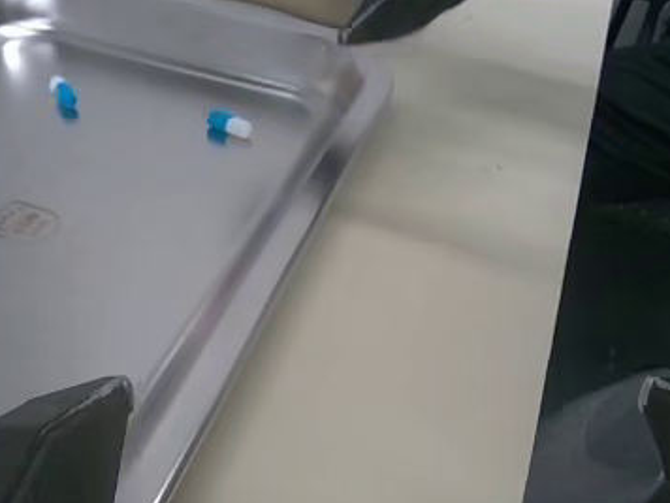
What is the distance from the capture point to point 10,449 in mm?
72

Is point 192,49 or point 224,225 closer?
point 224,225

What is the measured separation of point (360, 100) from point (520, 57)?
15.6 cm

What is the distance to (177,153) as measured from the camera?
296 mm

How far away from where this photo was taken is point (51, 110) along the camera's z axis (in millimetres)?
310

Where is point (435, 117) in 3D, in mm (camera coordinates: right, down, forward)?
(46, -60, 346)

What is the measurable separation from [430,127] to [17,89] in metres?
0.179

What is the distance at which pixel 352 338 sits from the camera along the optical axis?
0.752 feet

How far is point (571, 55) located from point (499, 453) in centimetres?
28.7

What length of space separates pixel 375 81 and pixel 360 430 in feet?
0.505

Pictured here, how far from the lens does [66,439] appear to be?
77mm

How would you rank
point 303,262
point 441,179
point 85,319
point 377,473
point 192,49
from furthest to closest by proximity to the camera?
1. point 192,49
2. point 441,179
3. point 303,262
4. point 85,319
5. point 377,473

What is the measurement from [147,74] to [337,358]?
0.187 m

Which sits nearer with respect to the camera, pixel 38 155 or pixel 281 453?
pixel 281 453

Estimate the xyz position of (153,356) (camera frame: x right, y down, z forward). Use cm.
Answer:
(-5.1, 3.0, 20.8)

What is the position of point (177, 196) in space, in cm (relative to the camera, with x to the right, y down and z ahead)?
(-5.7, -1.9, 27.2)

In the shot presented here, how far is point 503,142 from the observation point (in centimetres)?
33.6

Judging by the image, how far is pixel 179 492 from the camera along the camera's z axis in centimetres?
17.9

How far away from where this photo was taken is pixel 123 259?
9.50 inches

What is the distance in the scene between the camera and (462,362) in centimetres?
22.7

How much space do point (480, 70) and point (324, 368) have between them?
0.229m

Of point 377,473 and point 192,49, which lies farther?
point 192,49

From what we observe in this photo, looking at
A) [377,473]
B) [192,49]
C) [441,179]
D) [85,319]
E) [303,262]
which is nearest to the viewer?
[377,473]
